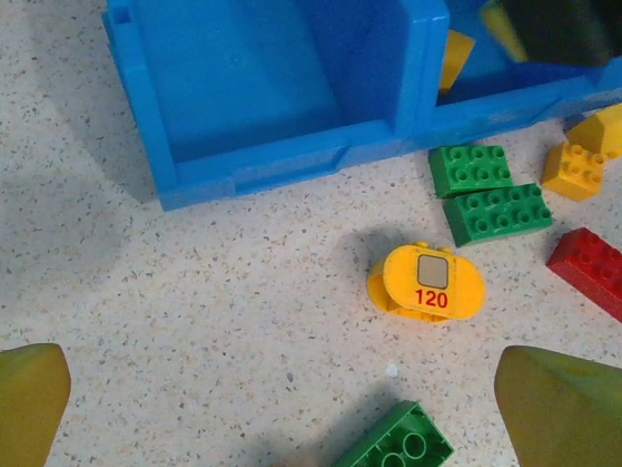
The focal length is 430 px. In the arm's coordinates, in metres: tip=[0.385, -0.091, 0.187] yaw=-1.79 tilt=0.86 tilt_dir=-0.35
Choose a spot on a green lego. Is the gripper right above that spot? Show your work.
Green lego: at (403, 447)
Going straight down, the gripper lands at: (239, 376)
Error right in the image ≈ 0.088 m
Error up in the image ≈ -0.036 m
Image right, in the arm's axes = (cos(yaw), sin(yaw)) = (cos(-1.79), sin(-1.79)) = (-0.217, -0.976)
Image up, in the arm's axes = (-sin(yaw), cos(yaw)) = (0.976, -0.217)
Move = error right · image right + error up · image up = 0.088 · (-0.217, -0.976) + (-0.036) · (0.976, -0.217) = (-0.054, -0.078) m
Target = tip + move = (0.385, -0.091) + (-0.054, -0.078) = (0.331, -0.169) m
Distance to move = √((-0.054)² + (-0.078)²) = 0.095 m
Lined up (within 0.02 m)? 0.095 ≥ 0.02, so no
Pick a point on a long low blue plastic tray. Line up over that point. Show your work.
Long low blue plastic tray: at (277, 65)
Going straight down, the gripper lands at: (239, 376)
Error right in the image ≈ 0.021 m
Error up in the image ≈ 0.220 m
Image right, in the arm's axes = (cos(yaw), sin(yaw)) = (cos(-1.79), sin(-1.79)) = (-0.217, -0.976)
Image up, in the arm's axes = (-sin(yaw), cos(yaw)) = (0.976, -0.217)
Move = error right · image right + error up · image up = 0.021 · (-0.217, -0.976) + 0.220 · (0.976, -0.217) = (0.210, -0.068) m
Target = tip + move = (0.385, -0.091) + (0.210, -0.068) = (0.595, -0.159) m
Distance to move = √(0.210² + (-0.068)²) = 0.221 m
Already lined up (within 0.02 m)? 0.221 ≥ 0.02, so no
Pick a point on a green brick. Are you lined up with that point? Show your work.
Green brick: at (497, 213)
Going straight down, the gripper lands at: (239, 376)
Error right in the image ≈ 0.169 m
Error up in the image ≈ 0.102 m
Image right, in the arm's axes = (cos(yaw), sin(yaw)) = (cos(-1.79), sin(-1.79)) = (-0.217, -0.976)
Image up, in the arm's axes = (-sin(yaw), cos(yaw)) = (0.976, -0.217)
Move = error right · image right + error up · image up = 0.169 · (-0.217, -0.976) + 0.102 · (0.976, -0.217) = (0.063, -0.187) m
Target = tip + move = (0.385, -0.091) + (0.063, -0.187) = (0.448, -0.278) m
Distance to move = √(0.063² + (-0.187)²) = 0.197 m
Lined up (within 0.02 m)? 0.197 ≥ 0.02, so no
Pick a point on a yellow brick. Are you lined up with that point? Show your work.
Yellow brick: at (574, 168)
Going straight down, the gripper lands at: (239, 376)
Error right in the image ≈ 0.233 m
Error up in the image ≈ 0.139 m
Image right, in the arm's axes = (cos(yaw), sin(yaw)) = (cos(-1.79), sin(-1.79)) = (-0.217, -0.976)
Image up, in the arm's axes = (-sin(yaw), cos(yaw)) = (0.976, -0.217)
Move = error right · image right + error up · image up = 0.233 · (-0.217, -0.976) + 0.139 · (0.976, -0.217) = (0.085, -0.258) m
Target = tip + move = (0.385, -0.091) + (0.085, -0.258) = (0.470, -0.349) m
Distance to move = √(0.085² + (-0.258)²) = 0.272 m
Lined up (within 0.02 m)? 0.272 ≥ 0.02, so no
